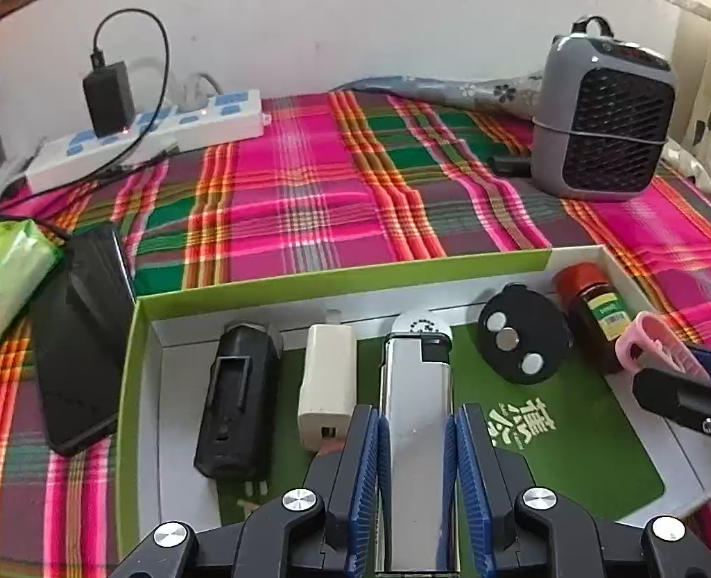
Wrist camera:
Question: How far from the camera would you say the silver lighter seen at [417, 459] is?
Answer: around 11.0 centimetres

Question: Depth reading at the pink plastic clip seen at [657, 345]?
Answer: around 13.7 centimetres

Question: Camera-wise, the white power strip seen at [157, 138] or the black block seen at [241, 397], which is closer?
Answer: the black block

